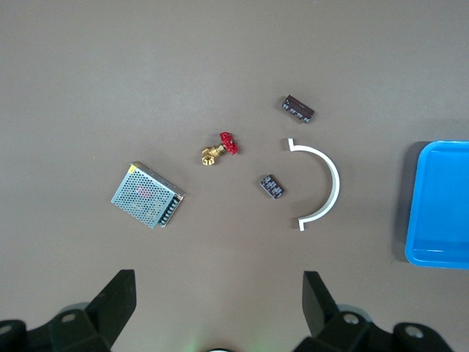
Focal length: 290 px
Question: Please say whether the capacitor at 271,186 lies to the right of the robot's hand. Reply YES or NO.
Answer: YES

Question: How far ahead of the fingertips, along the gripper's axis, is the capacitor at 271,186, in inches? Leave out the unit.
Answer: 16.8

